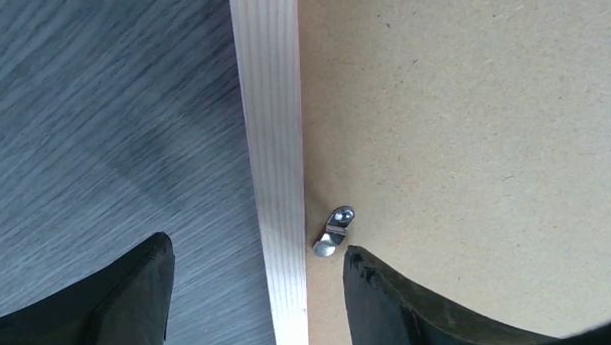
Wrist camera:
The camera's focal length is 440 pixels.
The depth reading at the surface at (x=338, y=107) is 12.2 centimeters.
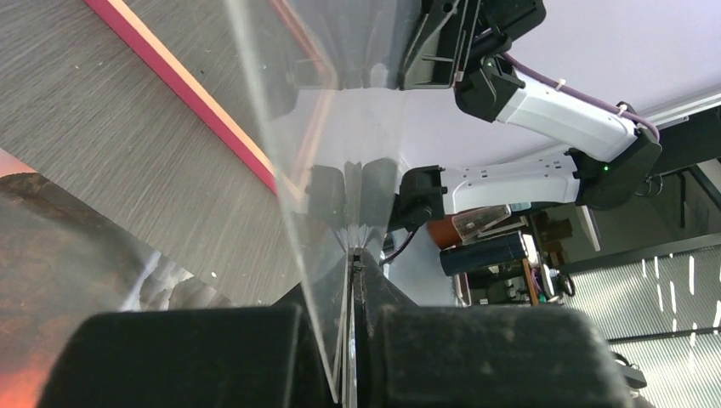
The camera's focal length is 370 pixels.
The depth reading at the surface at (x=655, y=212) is 429.5 centimeters.
